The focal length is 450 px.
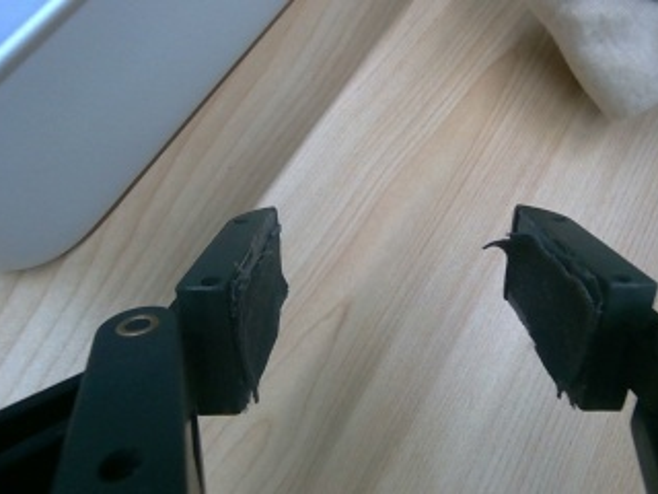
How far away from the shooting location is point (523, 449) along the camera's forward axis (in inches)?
5.96

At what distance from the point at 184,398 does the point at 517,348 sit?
5.31 inches

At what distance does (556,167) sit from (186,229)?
6.05 inches

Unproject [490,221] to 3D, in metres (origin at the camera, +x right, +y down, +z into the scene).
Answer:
(0.065, -0.010, 0.176)

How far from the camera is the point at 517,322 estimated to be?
0.16 m

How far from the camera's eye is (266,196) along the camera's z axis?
0.18 m

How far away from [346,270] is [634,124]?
0.15 metres

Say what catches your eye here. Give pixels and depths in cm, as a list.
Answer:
- tray (83, 132): 13.7 cm
- sock (638, 48): 15.8 cm

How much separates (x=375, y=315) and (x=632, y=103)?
0.426 ft

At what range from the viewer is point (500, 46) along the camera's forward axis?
7.90 inches

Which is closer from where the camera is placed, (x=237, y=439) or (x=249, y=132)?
(x=237, y=439)

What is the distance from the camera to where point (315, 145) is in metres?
0.19

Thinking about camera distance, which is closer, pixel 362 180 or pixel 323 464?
pixel 323 464

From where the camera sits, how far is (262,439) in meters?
0.15

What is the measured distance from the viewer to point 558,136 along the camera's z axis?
187 mm

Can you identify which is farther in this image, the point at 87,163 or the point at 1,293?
the point at 1,293

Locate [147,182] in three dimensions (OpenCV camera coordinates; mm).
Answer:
(-71, -25, 181)

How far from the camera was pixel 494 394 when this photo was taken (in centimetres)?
15.7
